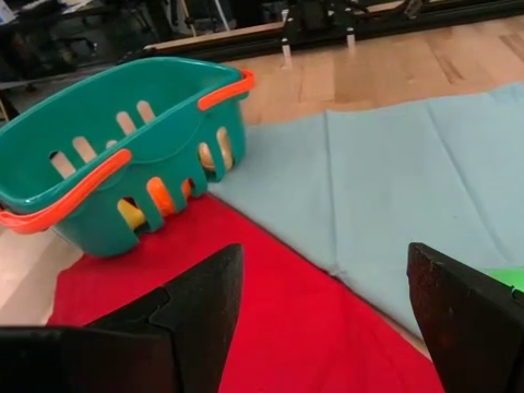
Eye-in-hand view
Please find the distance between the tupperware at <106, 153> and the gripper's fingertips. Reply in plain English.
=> 7.9 inches, roughly.
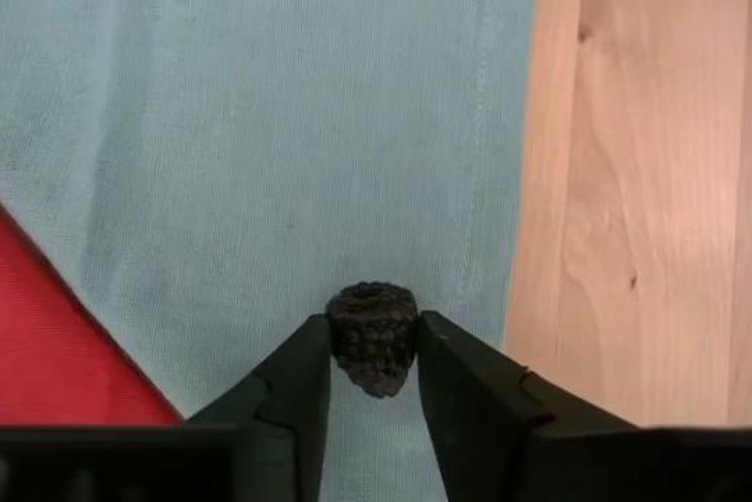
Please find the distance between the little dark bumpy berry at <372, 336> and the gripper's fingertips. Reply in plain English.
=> 0.5 inches, roughly.
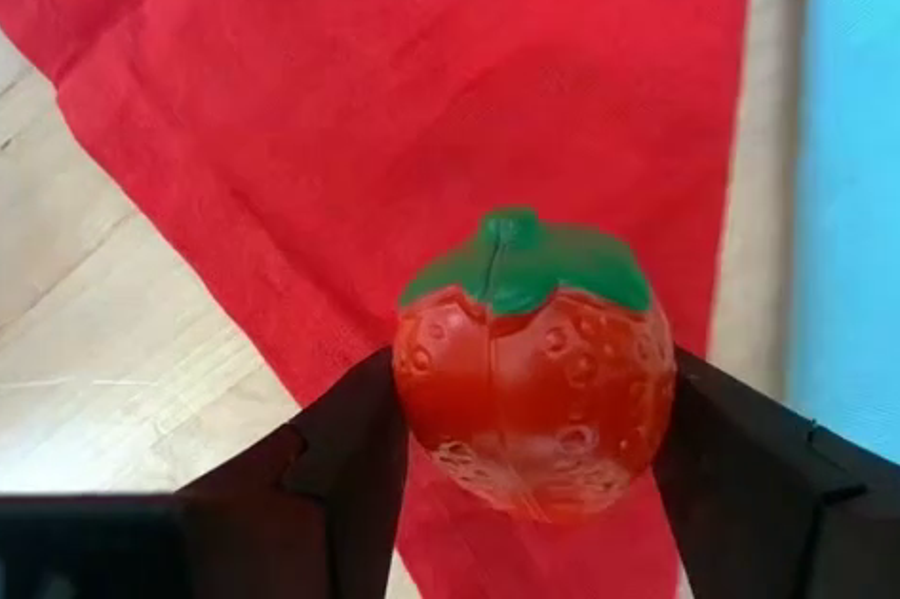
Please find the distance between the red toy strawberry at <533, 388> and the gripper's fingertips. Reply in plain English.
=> 1.4 inches, roughly.
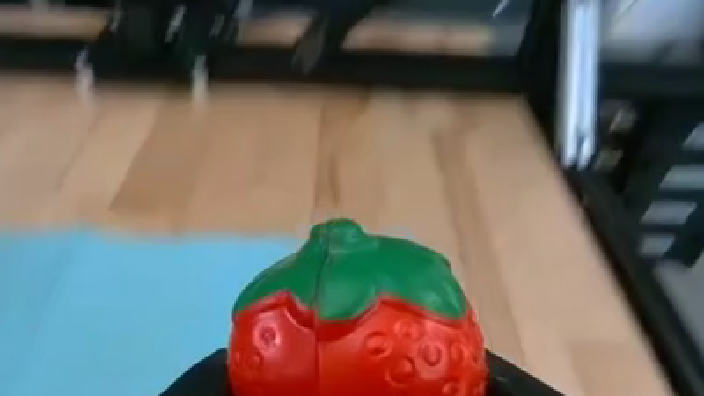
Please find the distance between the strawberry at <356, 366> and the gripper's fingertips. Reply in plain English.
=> 1.3 inches, roughly.
